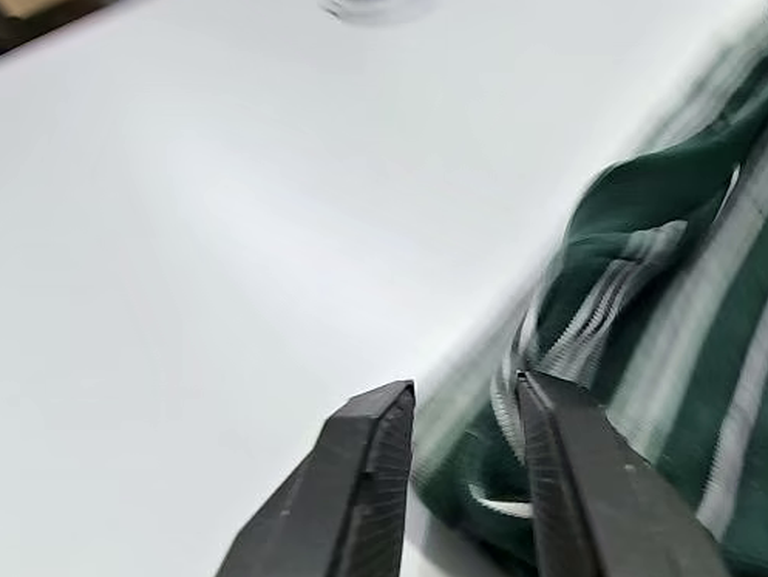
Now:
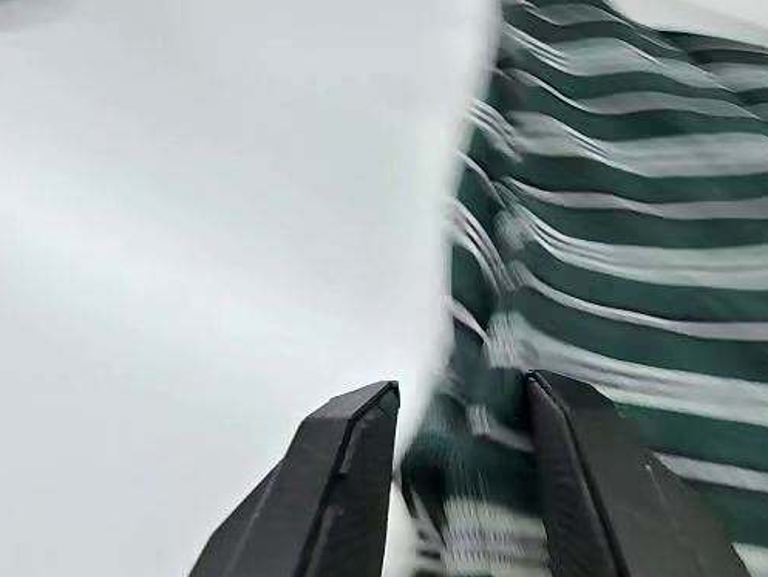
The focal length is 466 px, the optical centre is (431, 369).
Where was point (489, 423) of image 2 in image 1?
moved
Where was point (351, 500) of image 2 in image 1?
on the gripper
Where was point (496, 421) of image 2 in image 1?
moved
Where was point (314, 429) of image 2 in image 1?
on the gripper
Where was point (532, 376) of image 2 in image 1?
on the gripper
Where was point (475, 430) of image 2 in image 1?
moved
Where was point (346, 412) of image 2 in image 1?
on the gripper
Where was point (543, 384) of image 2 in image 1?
on the gripper
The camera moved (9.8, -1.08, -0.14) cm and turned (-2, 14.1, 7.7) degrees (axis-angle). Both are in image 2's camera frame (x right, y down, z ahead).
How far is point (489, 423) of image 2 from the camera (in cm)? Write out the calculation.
Match in image 1: it moved, so can't triangulate
Depth ≈ 9.5 cm
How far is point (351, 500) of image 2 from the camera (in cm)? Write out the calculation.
Match in image 1: it moves with the camera, so can't triangulate
Depth ≈ 6.6 cm
